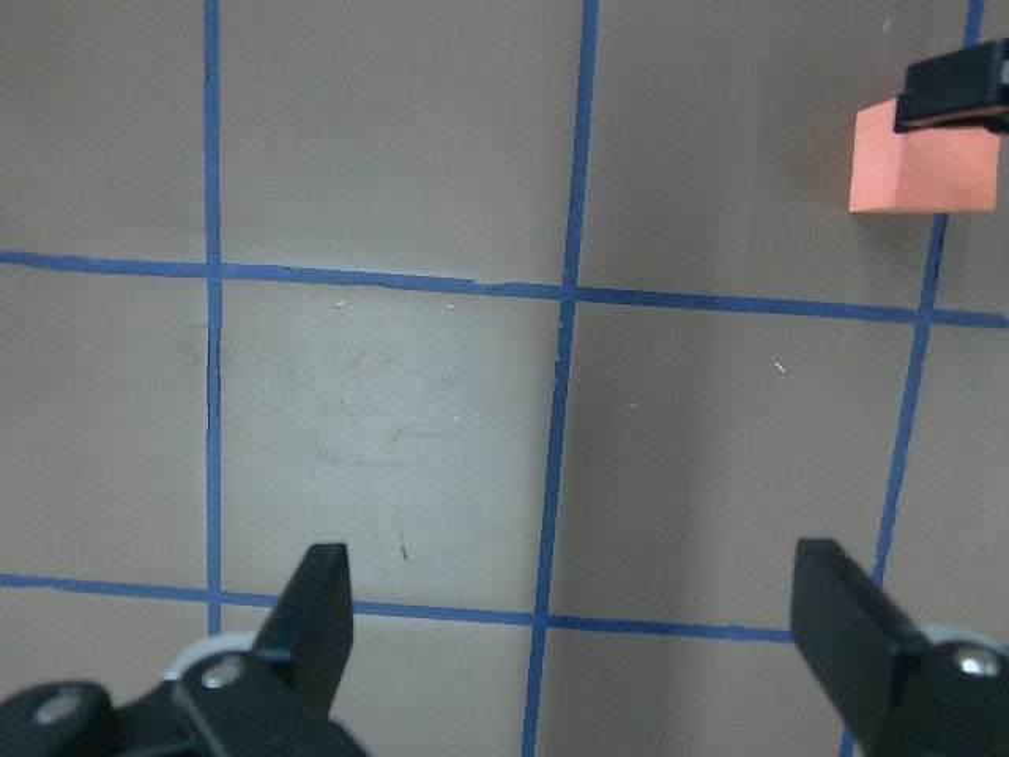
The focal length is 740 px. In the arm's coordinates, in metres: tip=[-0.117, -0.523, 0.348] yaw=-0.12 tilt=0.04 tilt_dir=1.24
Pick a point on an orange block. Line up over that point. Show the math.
Orange block: at (930, 169)
Where the gripper would land: (542, 348)
Error right in the picture ≈ 0.223 m
Error up in the picture ≈ 0.108 m
Picture right, in the arm's axes = (cos(yaw), sin(yaw)) = (cos(-0.12), sin(-0.12)) = (0.993, -0.120)
Picture up, in the arm's axes = (-sin(yaw), cos(yaw)) = (0.120, 0.993)
Move = error right · picture right + error up · picture up = 0.223 · (0.993, -0.120) + 0.108 · (0.120, 0.993) = (0.234, 0.080) m
Target = tip + move = (-0.117, -0.523) + (0.234, 0.080) = (0.117, -0.443) m
Distance to move = √(0.234² + 0.080²) = 0.247 m
Lined up before the move (within 0.02 m)? 0.247 ≥ 0.02, so no
